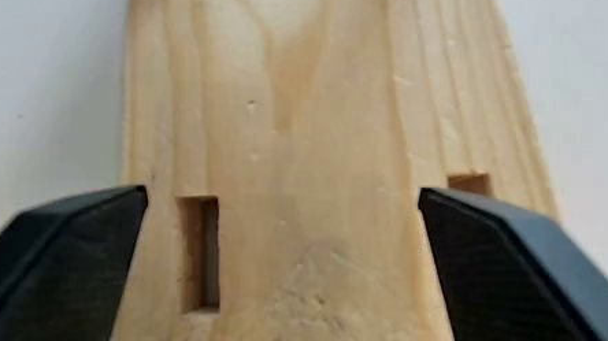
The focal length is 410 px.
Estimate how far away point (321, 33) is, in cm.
14.0
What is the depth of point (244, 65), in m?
0.137
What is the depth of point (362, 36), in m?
0.139
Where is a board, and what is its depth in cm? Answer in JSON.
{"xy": [321, 66], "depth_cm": 13.6}
